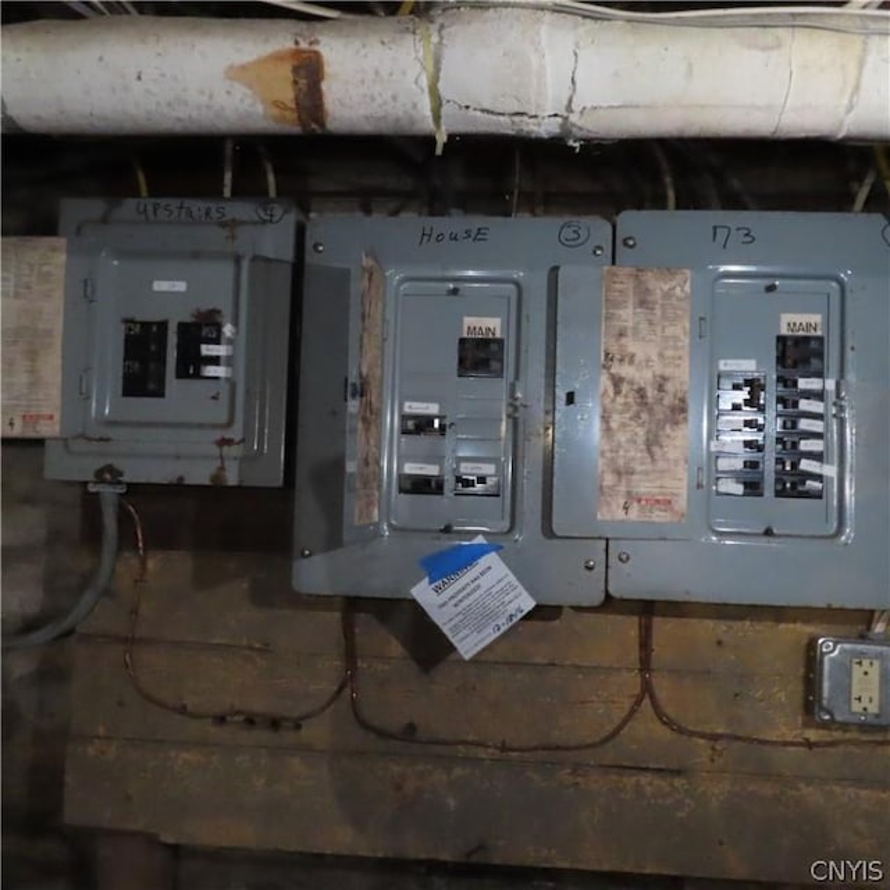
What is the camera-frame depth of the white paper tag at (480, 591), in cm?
115.8
